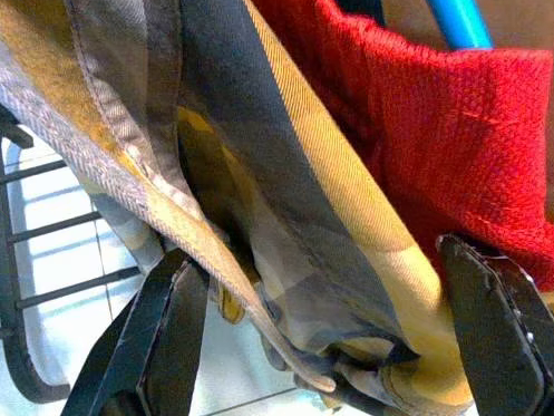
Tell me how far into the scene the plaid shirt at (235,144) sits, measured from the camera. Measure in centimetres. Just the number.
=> 10.9
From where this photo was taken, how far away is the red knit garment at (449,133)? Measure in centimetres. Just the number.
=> 7.9
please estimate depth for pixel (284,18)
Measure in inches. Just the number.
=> 3.7
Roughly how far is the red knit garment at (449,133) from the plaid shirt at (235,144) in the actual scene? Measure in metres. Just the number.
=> 0.051
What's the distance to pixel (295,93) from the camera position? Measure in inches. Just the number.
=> 3.3
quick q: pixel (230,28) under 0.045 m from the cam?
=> no
